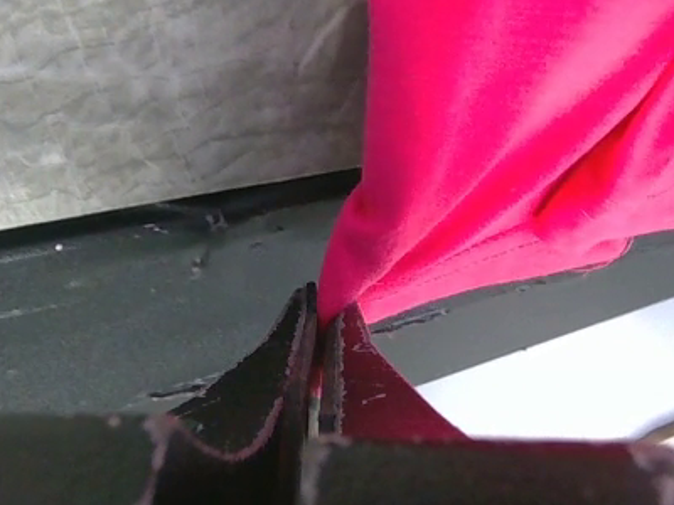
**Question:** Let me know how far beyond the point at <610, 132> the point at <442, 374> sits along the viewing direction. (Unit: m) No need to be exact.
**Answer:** 0.10

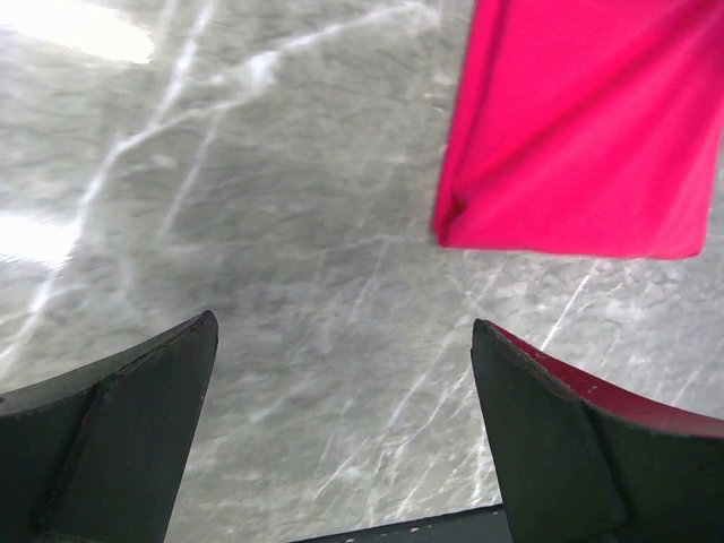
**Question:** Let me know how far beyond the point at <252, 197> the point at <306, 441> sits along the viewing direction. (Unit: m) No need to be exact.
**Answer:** 0.05

